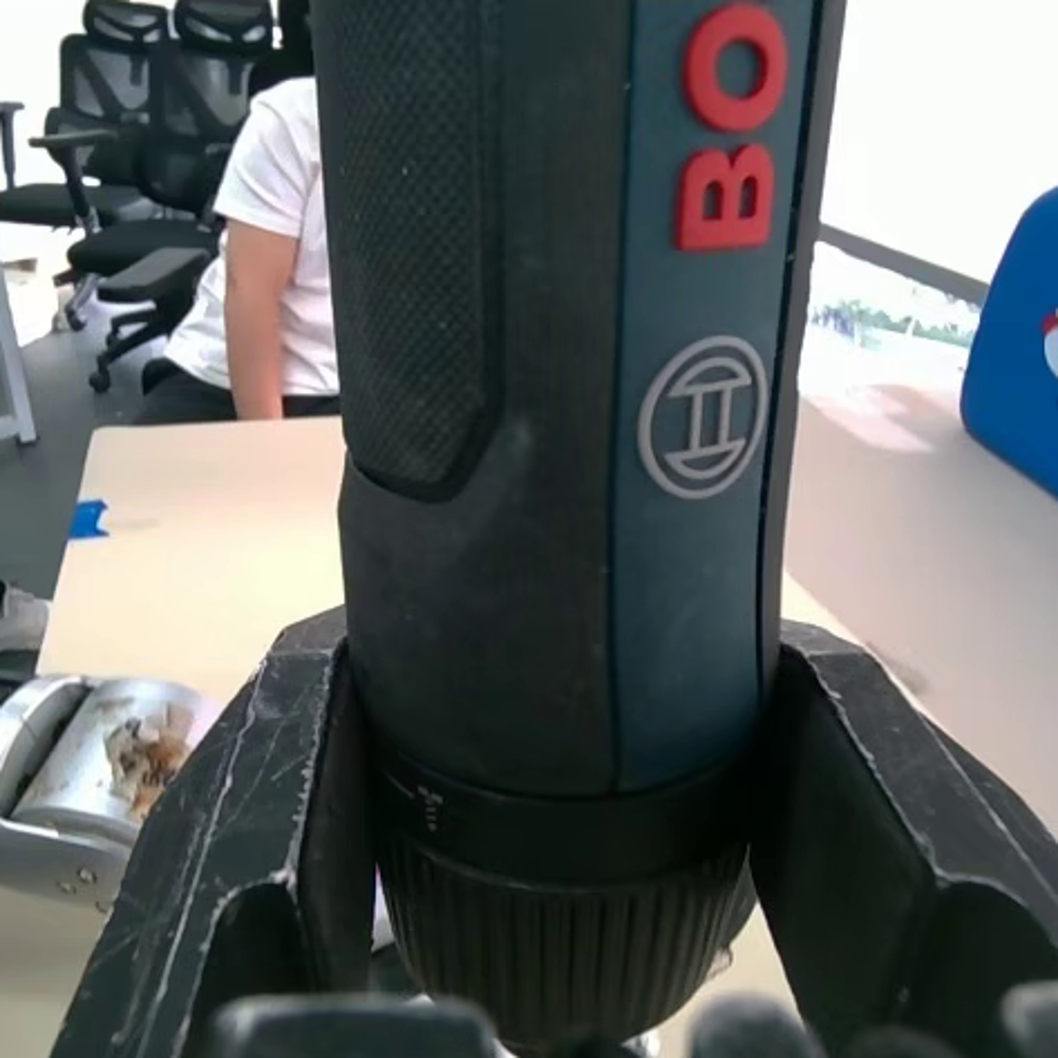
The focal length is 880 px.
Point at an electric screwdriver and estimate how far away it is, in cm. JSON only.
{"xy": [573, 184], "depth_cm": 5.4}
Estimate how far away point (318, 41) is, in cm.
6.2
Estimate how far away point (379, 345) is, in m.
0.062
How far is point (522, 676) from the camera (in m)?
0.065
